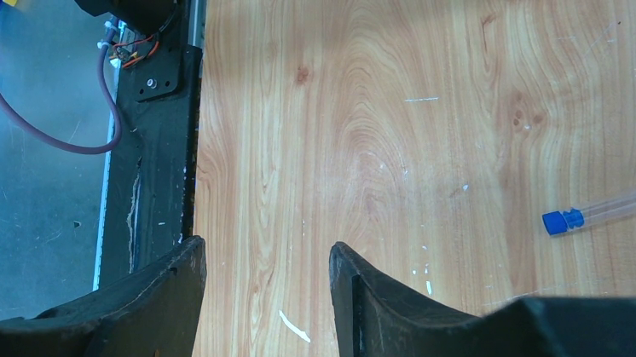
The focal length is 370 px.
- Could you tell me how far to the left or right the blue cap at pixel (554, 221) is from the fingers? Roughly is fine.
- right: 16 cm
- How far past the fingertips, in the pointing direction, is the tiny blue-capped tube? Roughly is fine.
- 5 cm
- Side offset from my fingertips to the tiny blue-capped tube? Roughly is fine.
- right: 18 cm
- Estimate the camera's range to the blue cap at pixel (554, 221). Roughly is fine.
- 21 cm
